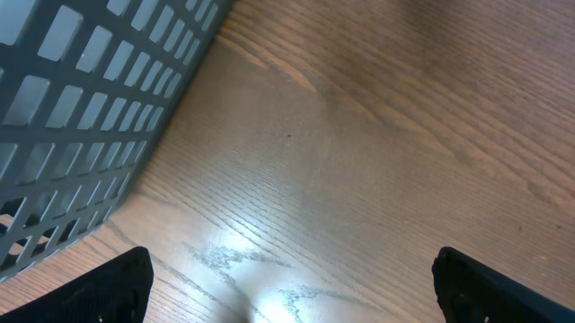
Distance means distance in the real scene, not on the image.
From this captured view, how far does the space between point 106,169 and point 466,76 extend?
35.6cm

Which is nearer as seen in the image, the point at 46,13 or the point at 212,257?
the point at 46,13

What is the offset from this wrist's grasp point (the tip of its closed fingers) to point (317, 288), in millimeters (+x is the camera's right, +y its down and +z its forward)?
(32, 107, 227)

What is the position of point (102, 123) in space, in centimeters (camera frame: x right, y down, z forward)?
(-12.9, -2.7, 20.0)

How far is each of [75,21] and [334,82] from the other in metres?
0.233

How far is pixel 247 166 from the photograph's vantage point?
324 mm

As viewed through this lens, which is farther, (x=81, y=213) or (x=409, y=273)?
(x=409, y=273)

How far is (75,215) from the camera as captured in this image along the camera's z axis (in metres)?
0.232

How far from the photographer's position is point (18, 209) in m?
0.170

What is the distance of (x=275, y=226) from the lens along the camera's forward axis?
324 millimetres

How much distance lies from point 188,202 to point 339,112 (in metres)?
0.196

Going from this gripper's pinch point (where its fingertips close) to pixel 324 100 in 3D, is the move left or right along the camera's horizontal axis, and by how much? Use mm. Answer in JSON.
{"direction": "right", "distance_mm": 39}

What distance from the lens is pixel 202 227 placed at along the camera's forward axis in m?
0.329

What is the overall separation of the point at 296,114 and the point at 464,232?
220mm

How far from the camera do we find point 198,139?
0.327 m

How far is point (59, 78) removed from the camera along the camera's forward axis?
0.146 meters

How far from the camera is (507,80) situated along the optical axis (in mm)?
301

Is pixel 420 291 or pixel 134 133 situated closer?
pixel 134 133

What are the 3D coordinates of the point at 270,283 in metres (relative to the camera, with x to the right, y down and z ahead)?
(-0.021, 0.137, 0.326)

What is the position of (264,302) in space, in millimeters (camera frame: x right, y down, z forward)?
(-28, 159, 327)

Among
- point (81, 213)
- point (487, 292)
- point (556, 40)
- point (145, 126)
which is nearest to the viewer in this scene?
point (487, 292)

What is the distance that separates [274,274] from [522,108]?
0.318 m

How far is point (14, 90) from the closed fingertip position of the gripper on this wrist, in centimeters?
14.2

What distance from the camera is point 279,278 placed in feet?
1.066

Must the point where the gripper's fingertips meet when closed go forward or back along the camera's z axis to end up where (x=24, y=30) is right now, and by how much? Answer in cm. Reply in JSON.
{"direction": "forward", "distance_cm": 2.4}

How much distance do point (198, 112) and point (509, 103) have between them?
33.3 cm

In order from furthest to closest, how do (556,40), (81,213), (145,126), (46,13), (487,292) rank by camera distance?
(556,40) > (145,126) > (81,213) > (46,13) > (487,292)
